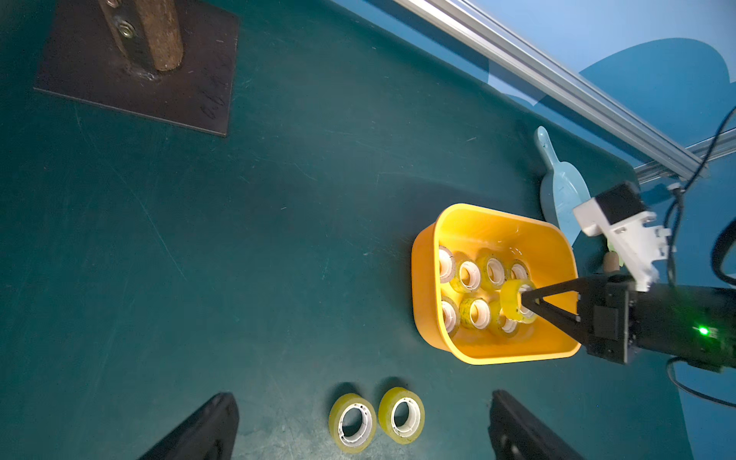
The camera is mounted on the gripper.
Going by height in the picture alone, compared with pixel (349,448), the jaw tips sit higher.
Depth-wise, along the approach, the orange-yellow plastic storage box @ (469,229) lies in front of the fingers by 25.6 cm.
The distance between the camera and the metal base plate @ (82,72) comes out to 22.7 cm.
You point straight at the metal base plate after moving 24.8 cm left and 11.2 cm up.
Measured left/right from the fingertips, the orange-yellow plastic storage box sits 14.2 cm right.
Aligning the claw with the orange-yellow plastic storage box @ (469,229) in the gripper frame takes 14.2 cm right and 5.3 cm down.
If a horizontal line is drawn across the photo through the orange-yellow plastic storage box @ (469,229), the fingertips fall below it.
